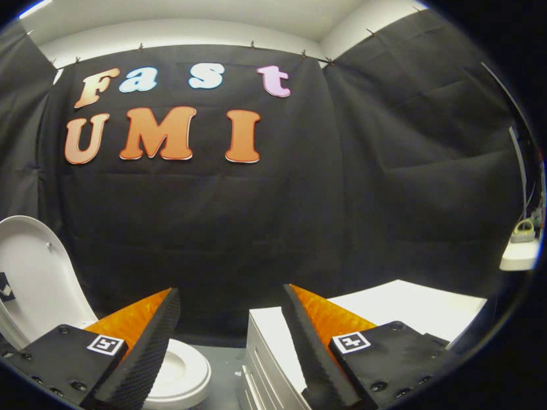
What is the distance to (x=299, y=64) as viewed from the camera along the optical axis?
124.7 cm

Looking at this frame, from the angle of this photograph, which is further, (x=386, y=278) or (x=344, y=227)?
(x=344, y=227)

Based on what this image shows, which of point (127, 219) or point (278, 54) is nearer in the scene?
point (127, 219)

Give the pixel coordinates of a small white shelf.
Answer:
(520, 260)

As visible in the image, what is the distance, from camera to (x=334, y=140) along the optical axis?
1.262 metres

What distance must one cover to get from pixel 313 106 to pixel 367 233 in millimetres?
970

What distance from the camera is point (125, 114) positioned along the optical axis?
3.199 feet

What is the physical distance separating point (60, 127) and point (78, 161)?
458 mm

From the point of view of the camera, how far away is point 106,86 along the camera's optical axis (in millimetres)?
910

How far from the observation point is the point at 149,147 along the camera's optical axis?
102.1cm

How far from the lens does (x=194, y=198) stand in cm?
108.6

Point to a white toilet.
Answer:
(184, 376)

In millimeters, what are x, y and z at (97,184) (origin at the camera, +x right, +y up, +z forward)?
(-1046, 139, 955)

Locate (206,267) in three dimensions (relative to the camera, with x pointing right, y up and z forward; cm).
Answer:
(-36.2, -40.8, 109.5)

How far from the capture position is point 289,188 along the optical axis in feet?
3.925

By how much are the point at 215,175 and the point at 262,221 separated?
1.274 feet

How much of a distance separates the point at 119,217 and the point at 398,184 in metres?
1.584

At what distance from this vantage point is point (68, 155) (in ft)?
2.908
